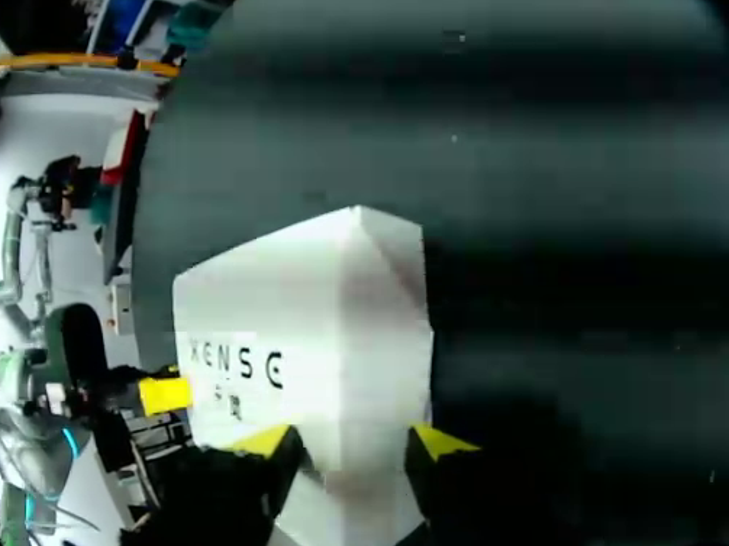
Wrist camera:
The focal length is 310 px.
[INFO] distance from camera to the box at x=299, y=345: 4.3 in
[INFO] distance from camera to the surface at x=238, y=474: 2.4 in
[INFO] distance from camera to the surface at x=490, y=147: 4.4 in
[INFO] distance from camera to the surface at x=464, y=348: 4.6 in
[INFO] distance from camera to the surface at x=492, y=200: 4.4 in
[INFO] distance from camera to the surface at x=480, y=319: 4.4 in
